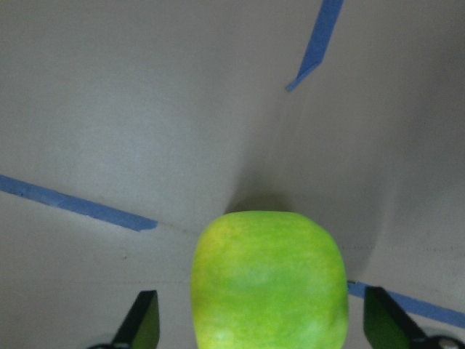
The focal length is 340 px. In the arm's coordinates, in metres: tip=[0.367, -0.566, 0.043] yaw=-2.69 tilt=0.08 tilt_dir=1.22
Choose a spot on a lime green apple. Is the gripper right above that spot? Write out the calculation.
Lime green apple: pixel (269, 286)
Going straight down, the gripper lands at: (258, 296)
Gap right in the picture ≈ 0.004 m
Gap up in the picture ≈ 0.017 m
Picture right, in the arm's axes = (cos(yaw), sin(yaw)) = (cos(-2.69), sin(-2.69)) = (-0.900, -0.436)
Picture up, in the arm's axes = (-sin(yaw), cos(yaw)) = (0.436, -0.900)
Move = gap right · picture right + gap up · picture up = 0.004 · (-0.900, -0.436) + 0.017 · (0.436, -0.900) = (0.004, -0.017) m
Target = tip + move = (0.367, -0.566) + (0.004, -0.017) = (0.371, -0.583) m
Distance to move = √(0.004² + (-0.017)²) = 0.017 m
Lined up (within 0.02 m)? 0.017 < 0.02, so yes
